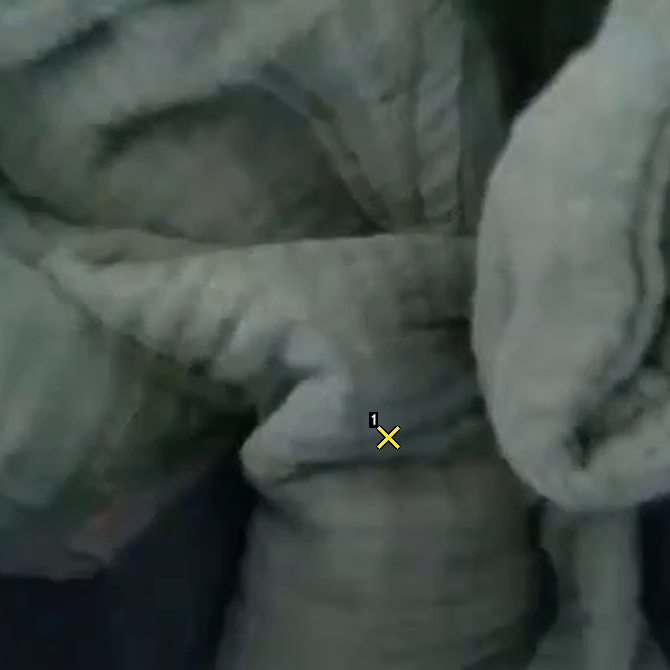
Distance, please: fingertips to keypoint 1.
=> 3 cm
